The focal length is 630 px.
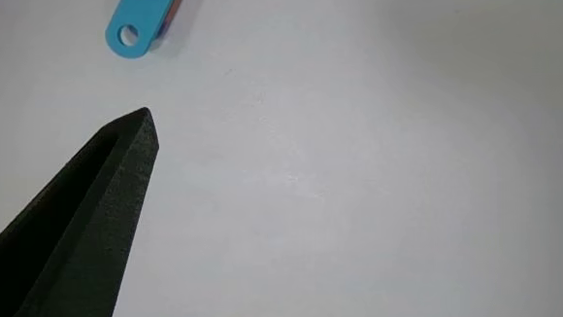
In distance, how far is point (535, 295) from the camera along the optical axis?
282 mm

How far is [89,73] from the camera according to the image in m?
0.31

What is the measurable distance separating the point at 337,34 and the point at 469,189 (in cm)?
9.1

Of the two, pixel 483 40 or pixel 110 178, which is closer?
pixel 110 178

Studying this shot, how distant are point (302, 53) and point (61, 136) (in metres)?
0.12

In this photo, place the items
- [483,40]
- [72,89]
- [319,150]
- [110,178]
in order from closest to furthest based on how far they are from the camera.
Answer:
[110,178], [483,40], [319,150], [72,89]

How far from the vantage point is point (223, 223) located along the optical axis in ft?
1.01

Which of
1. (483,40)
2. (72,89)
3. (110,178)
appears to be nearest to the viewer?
(110,178)

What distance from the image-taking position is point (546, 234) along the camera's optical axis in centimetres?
27.6

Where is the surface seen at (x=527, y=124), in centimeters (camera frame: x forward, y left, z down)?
(26.9, -10.9, -1.5)

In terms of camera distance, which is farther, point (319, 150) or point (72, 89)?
point (72, 89)

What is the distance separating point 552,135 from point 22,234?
233 millimetres

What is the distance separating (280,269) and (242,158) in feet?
0.19

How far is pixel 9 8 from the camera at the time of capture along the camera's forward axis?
0.31 m

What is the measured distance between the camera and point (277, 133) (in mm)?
294

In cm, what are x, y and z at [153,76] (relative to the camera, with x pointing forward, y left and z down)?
(30.2, 5.8, -3.8)

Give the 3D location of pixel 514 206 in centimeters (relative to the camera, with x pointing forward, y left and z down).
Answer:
(27.6, -10.6, 2.2)

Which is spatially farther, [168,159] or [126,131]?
[168,159]

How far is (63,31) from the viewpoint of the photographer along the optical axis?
30.7 centimetres

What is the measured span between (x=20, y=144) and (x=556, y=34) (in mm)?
256

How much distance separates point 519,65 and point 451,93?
32mm

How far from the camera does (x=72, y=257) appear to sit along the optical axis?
0.09 meters

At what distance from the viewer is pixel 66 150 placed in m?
0.32
